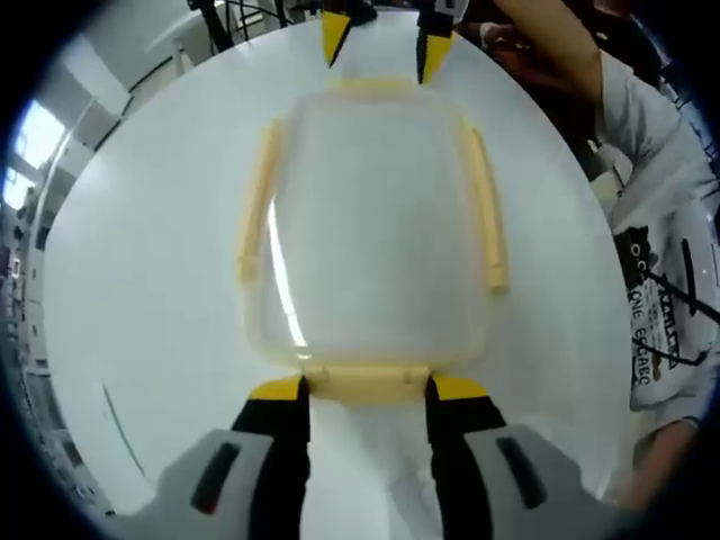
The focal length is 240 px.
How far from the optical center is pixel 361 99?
155 mm

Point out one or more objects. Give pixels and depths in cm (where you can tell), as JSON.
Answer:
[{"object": "table", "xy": [135, 281]}, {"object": "storage box", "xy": [371, 225], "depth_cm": 13.4}]

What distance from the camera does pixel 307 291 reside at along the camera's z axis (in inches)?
5.01

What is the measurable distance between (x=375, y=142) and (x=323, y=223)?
0.068 meters

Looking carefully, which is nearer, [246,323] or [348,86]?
[246,323]

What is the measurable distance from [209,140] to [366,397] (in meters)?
0.229

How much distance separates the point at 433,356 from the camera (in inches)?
4.70

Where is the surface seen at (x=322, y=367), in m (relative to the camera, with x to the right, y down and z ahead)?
(-0.021, 0.048, 0.107)

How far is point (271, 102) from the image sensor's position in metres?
0.158

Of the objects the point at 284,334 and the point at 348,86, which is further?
the point at 348,86

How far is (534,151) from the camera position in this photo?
0.146 metres

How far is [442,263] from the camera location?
0.129 metres

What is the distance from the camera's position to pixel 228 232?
13.5 cm

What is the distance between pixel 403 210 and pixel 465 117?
0.107 m

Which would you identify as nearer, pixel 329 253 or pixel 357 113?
pixel 329 253

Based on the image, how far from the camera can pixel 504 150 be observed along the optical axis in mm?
145

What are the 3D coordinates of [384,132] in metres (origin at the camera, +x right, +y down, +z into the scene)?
(0.013, -0.096, 0.147)

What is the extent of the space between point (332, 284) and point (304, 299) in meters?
0.018
